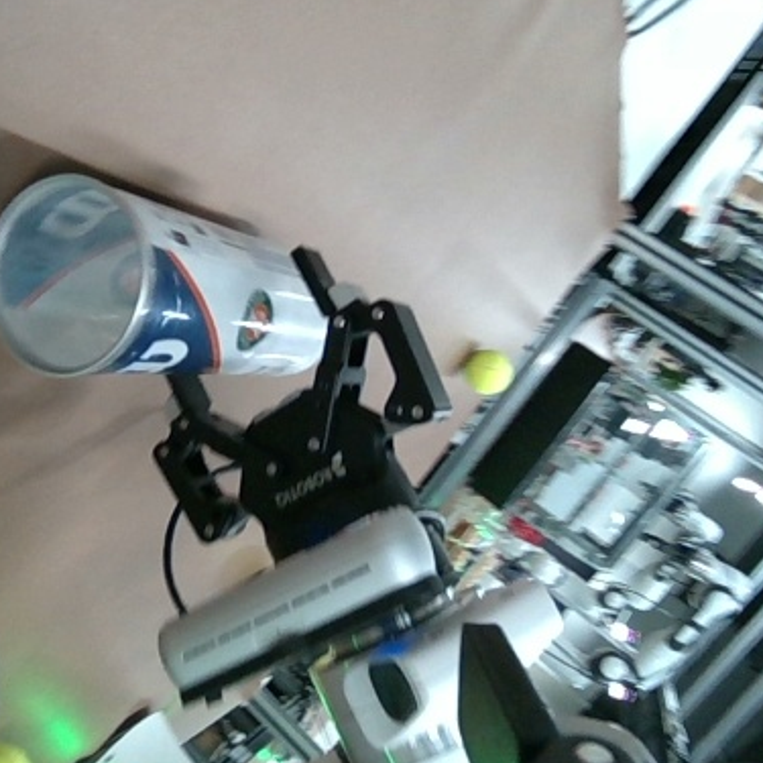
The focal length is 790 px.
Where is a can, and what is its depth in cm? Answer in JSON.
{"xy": [104, 277], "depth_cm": 29.1}
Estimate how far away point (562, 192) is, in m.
0.99
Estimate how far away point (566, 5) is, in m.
0.62
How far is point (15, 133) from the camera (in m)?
0.29
